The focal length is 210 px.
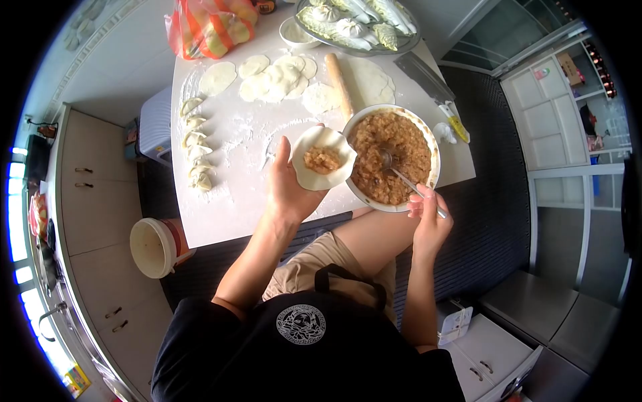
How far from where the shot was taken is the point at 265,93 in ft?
1.408

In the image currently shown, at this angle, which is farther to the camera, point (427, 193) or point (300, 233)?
point (300, 233)

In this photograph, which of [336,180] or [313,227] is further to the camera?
[313,227]

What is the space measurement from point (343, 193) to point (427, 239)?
0.212m

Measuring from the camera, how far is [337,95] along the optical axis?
437 millimetres

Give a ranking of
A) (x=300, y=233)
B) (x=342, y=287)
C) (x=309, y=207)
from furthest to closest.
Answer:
(x=300, y=233)
(x=342, y=287)
(x=309, y=207)

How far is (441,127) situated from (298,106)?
356 mm

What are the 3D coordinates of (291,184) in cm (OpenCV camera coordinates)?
(-4.6, -2.8, 28.8)

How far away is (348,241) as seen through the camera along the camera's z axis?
46.6 cm

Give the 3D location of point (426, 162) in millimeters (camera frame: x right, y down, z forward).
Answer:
(219, -90, 400)

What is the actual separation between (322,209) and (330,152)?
0.162 m

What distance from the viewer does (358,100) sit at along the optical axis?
44.2cm

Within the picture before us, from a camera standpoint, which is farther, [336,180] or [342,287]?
[342,287]

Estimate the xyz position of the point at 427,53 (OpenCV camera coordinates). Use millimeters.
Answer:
(314, -460, 444)

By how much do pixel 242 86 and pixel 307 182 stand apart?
0.339m

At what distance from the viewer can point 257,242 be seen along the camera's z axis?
298mm

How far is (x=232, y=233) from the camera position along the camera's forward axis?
435 mm

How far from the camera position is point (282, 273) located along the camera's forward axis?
45.8 centimetres

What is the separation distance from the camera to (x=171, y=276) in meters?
0.924

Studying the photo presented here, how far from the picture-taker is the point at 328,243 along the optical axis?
48.8 cm

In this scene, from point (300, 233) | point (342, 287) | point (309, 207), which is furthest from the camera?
point (300, 233)

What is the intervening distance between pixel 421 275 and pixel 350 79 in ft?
1.511

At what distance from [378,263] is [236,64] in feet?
2.065
